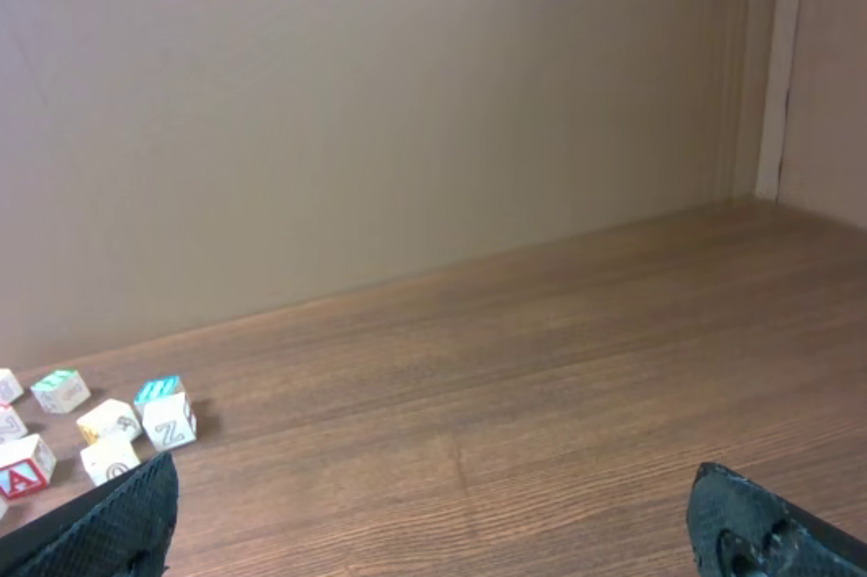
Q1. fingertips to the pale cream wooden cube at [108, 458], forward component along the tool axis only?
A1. around 22.1 cm

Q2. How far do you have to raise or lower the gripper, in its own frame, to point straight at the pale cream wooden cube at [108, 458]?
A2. 19.5 cm down

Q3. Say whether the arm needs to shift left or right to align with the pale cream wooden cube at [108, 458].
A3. left

